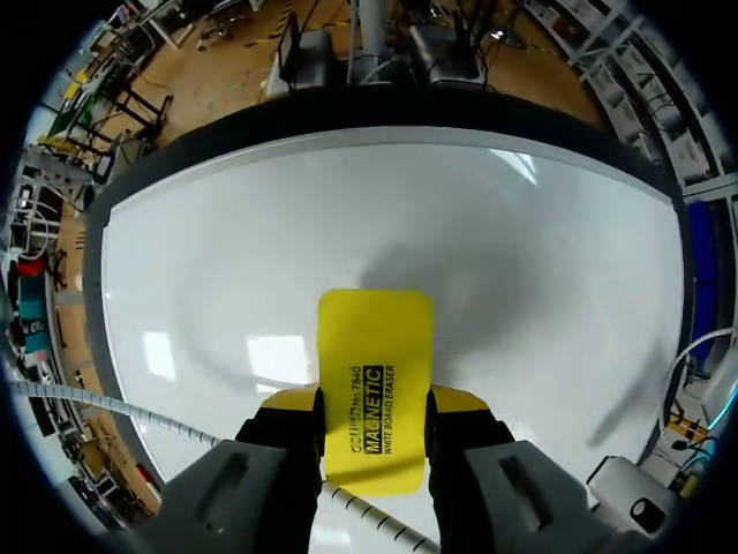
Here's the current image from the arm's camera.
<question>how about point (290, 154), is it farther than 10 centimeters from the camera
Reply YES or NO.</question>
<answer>YES</answer>
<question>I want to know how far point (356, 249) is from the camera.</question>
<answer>15.2 centimeters</answer>
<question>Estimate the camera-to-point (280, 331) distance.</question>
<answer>15.4 centimeters</answer>
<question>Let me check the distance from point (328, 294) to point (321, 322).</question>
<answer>1.1 centimeters</answer>
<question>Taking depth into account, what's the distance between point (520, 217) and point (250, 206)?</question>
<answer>19.6 centimeters</answer>
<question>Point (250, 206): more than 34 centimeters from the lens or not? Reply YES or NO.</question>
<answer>NO</answer>
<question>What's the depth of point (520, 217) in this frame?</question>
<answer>15.0 centimeters</answer>
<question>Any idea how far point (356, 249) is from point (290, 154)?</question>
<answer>8.9 centimeters</answer>
